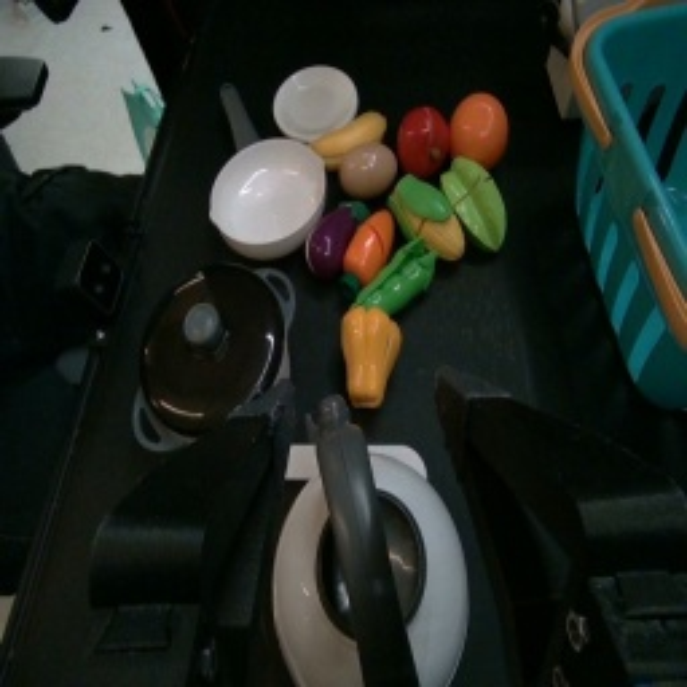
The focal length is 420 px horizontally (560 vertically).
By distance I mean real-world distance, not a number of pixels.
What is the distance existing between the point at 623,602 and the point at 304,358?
0.323 metres

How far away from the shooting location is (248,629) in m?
0.099

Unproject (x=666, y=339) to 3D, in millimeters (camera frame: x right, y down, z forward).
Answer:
(216, -1, 281)

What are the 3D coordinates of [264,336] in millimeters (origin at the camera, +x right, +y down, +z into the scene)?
(-59, -3, 309)

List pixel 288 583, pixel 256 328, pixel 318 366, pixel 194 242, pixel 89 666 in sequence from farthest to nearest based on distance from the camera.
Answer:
pixel 194 242 > pixel 318 366 > pixel 256 328 > pixel 288 583 > pixel 89 666

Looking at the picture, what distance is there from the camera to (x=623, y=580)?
2.77 inches

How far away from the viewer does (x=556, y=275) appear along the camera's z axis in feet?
1.322

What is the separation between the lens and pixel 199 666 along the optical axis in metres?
0.068

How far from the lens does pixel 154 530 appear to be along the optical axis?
72mm

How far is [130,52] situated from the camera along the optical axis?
1.439 metres

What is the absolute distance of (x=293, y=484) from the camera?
30.6 cm

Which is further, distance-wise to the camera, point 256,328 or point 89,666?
point 256,328

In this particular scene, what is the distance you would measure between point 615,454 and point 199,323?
10.46 inches

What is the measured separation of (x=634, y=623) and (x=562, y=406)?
31.3 centimetres

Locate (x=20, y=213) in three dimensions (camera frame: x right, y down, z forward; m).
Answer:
(-0.386, -0.114, 0.495)

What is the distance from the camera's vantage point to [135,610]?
0.070m

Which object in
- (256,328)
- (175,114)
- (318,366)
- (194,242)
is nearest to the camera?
(256,328)

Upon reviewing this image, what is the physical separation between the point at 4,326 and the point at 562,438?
1.929ft

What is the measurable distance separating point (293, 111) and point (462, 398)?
446mm

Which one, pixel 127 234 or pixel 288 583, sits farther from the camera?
pixel 127 234

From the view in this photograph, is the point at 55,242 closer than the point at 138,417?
No

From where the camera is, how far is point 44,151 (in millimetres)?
1259

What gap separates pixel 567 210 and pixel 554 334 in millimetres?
120
